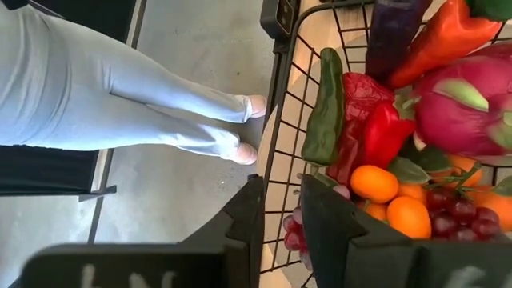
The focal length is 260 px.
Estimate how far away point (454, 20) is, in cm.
18.2
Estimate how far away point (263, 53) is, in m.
1.33
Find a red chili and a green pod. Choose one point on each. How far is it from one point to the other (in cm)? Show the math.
Red chili: pixel (388, 129), depth ≈ 23.5 cm
Green pod: pixel (328, 114), depth ≈ 25.6 cm
Gap across the image ≈ 5.1 cm
Depth gap = 25.6 − 23.5 = 2.1 cm
Straight-line distance = √(gap across the image² + depth gap²) = √(5.1² + 2.1²) = 5.5 cm
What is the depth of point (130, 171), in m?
1.56
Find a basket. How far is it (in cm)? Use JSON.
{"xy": [326, 31], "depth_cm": 36.7}
